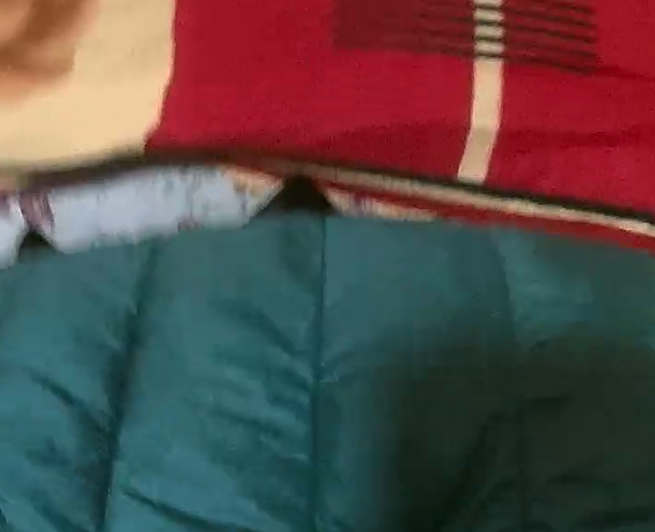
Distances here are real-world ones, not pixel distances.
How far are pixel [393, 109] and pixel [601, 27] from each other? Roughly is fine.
They're about 11 cm apart.

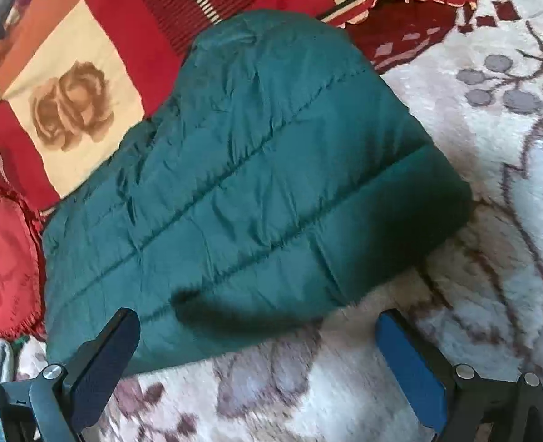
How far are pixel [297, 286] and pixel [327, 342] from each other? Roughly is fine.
They're about 4 cm apart.

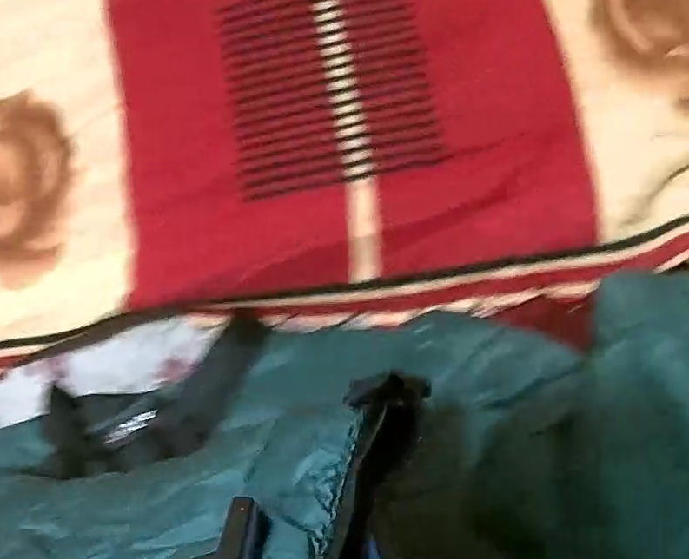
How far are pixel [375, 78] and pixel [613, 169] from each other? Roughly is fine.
They're about 15 cm apart.

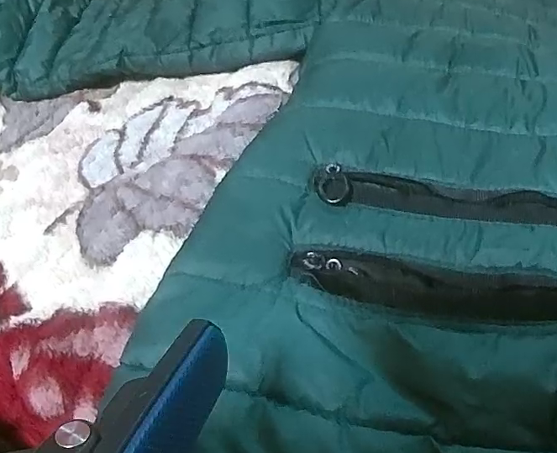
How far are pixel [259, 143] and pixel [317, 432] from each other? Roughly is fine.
They're about 13 cm apart.

